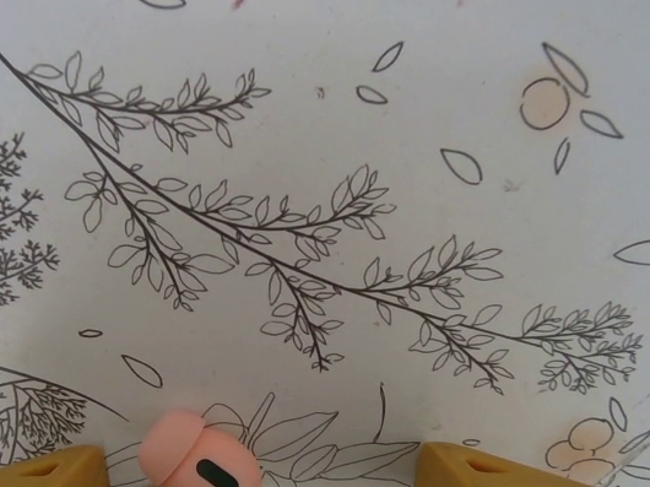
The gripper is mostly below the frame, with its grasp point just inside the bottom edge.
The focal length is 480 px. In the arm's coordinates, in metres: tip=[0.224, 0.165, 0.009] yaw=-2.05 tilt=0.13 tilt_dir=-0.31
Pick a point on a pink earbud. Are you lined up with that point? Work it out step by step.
Pink earbud: at (206, 472)
Where the gripper would land: (261, 469)
Error right in the picture ≈ -0.009 m
Error up in the picture ≈ 0.008 m
Picture right, in the arm's axes = (cos(yaw), sin(yaw)) = (cos(-2.05), sin(-2.05)) = (-0.461, -0.887)
Picture up, in the arm's axes = (-sin(yaw), cos(yaw)) = (0.887, -0.461)
Move = error right × picture right + error up × picture up = -0.009 × (-0.461, -0.887) + 0.008 × (0.887, -0.461) = (0.011, 0.004) m
Goal = tip + move = (0.224, 0.165) + (0.011, 0.004) = (0.235, 0.169) m
Length of the move = √(0.011² + 0.004²) = 0.012 m
Lined up (within 0.02 m)? 0.012 < 0.02, so yes
